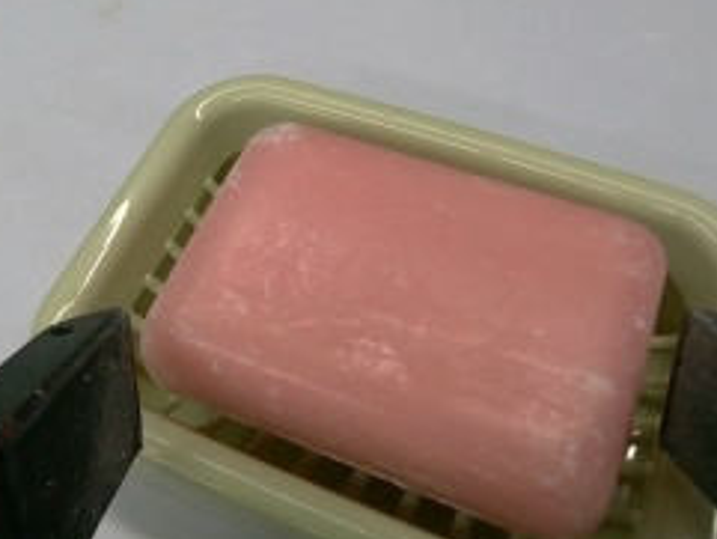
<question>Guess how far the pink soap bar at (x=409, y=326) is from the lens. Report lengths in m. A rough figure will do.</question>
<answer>0.10 m</answer>
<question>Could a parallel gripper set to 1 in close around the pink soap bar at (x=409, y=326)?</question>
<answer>No</answer>
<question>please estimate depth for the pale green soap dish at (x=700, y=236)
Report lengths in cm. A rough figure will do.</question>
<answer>12 cm</answer>
